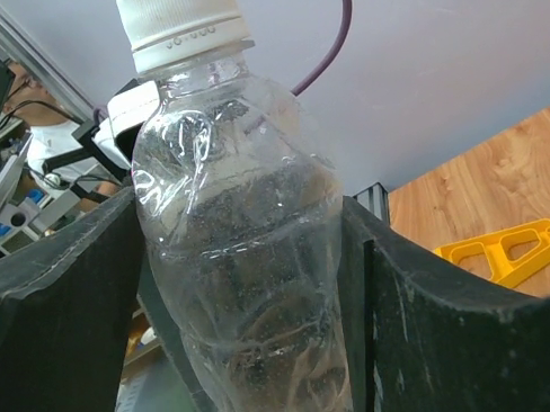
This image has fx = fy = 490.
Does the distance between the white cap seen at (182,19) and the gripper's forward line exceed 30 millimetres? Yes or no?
Yes.

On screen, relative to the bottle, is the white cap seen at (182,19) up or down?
Up.

